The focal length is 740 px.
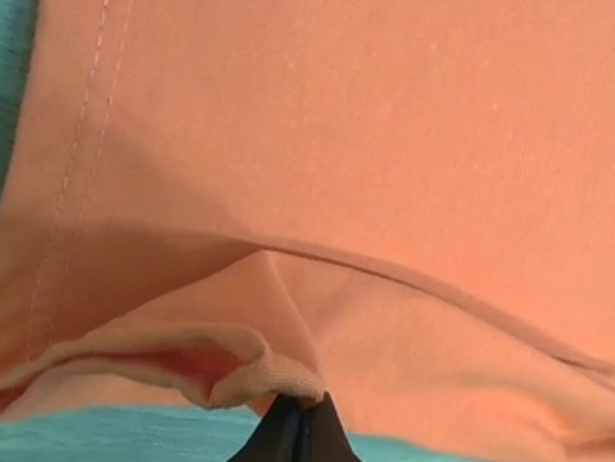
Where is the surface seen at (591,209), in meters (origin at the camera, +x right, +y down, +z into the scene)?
(0.098, -0.007, 0.253)

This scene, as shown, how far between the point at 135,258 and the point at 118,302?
1.2 centimetres

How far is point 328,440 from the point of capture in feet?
0.359

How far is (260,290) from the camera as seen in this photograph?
0.192 meters

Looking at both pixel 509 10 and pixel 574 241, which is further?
pixel 574 241

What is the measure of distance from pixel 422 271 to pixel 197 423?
8.2 cm

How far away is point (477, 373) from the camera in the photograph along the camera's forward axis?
255mm

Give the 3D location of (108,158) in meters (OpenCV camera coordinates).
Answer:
(-0.044, -0.016, 0.170)

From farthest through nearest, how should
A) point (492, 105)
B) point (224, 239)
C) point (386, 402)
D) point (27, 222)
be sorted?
point (386, 402) > point (492, 105) > point (224, 239) > point (27, 222)

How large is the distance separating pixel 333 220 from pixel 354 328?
3.6cm

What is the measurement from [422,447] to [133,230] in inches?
5.62

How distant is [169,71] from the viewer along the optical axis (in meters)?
0.169

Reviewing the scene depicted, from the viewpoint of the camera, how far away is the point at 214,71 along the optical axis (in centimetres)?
17.3

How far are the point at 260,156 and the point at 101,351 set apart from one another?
6.1cm

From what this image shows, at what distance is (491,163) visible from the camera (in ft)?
0.733

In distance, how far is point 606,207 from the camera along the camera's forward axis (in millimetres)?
256

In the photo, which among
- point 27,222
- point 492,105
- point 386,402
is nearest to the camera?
point 27,222

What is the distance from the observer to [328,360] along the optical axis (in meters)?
0.221

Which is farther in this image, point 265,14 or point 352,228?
point 352,228

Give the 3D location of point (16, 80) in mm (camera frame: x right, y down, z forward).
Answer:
(-59, -30, 156)

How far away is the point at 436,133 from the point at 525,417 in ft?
0.431

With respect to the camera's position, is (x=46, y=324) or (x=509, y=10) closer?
(x=46, y=324)

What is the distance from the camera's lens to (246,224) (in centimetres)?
19.3
